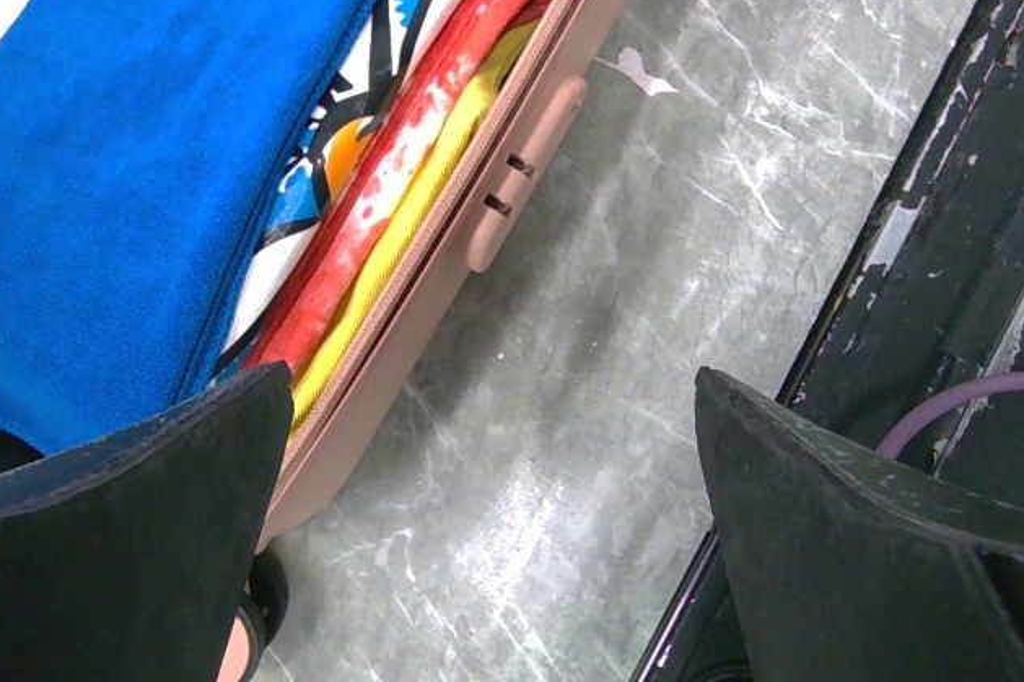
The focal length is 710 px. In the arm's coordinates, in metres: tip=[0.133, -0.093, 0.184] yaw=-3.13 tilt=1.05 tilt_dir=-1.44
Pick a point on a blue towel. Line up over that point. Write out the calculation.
Blue towel: at (129, 119)
Going straight down, the gripper lands at: (585, 393)
Error right in the picture ≈ -0.160 m
Error up in the picture ≈ 0.099 m
Picture right, in the arm's axes = (cos(yaw), sin(yaw)) = (cos(-3.13), sin(-3.13)) = (-1.000, -0.012)
Picture up, in the arm's axes = (-sin(yaw), cos(yaw)) = (0.012, -1.000)
Move = error right × picture right + error up × picture up = -0.160 × (-1.000, -0.012) + 0.099 × (0.012, -1.000) = (0.161, -0.097) m
New position = tip + move = (0.133, -0.093) + (0.161, -0.097) = (0.294, -0.190) m
Length of the move = √(0.161² + (-0.097)²) = 0.188 m
Already lined up (within 0.02 m)? 0.188 ≥ 0.02, so no
